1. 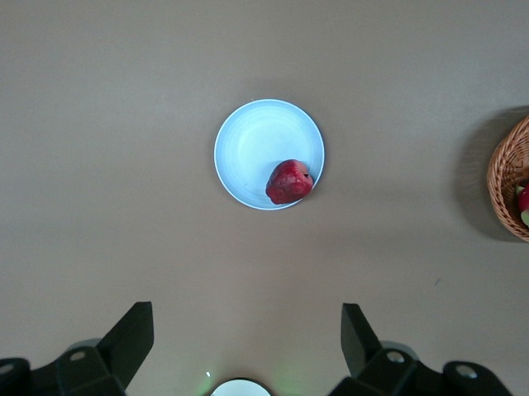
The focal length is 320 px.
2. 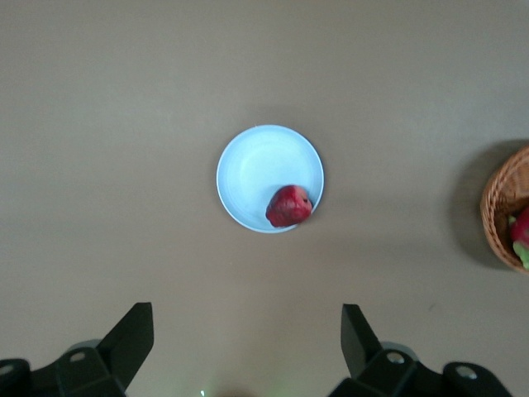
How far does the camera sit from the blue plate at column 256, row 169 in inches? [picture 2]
24.2 inches.
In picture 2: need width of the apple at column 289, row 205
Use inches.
3.3 inches.
